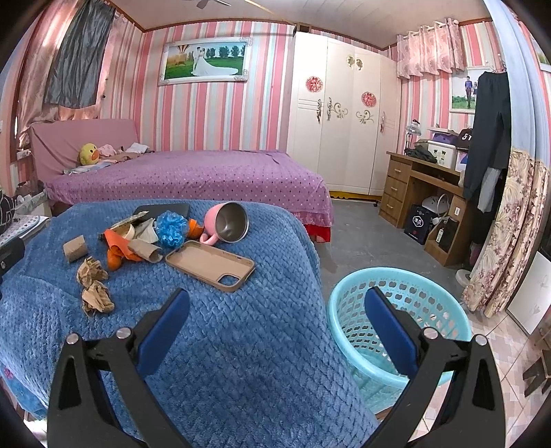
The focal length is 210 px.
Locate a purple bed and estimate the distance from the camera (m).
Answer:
(193,180), 1.065 m

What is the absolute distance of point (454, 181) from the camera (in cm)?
126.5

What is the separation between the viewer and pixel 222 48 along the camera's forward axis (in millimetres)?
2177

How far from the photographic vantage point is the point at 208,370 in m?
0.172

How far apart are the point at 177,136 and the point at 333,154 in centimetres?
220.8

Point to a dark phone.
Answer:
(162, 211)

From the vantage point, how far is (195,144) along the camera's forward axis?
2.759 metres

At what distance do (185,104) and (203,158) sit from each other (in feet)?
5.173

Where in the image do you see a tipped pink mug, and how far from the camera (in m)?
(225, 223), 0.445 m

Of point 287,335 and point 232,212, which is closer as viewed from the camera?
point 287,335

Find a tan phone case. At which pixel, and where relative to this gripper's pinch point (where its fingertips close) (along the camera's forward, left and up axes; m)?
(210, 265), offset (0.204, 0.109, -0.028)

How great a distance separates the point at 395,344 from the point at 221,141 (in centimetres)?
312.5

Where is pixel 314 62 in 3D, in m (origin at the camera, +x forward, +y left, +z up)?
(1.974, -0.468, 1.971)

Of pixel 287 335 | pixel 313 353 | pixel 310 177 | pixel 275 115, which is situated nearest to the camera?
pixel 313 353

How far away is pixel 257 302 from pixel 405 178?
81.99 inches

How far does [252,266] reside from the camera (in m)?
0.328

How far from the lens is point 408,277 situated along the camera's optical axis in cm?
34.3

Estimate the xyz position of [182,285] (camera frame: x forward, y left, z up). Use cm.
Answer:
(28.6, 13.9, -8.7)

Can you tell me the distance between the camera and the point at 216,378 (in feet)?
0.546

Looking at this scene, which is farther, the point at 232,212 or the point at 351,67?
the point at 351,67

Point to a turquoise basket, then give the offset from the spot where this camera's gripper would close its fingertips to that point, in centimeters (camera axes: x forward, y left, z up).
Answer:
(345, 303), offset (20.8, -11.8, -9.7)

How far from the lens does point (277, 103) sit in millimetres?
2679
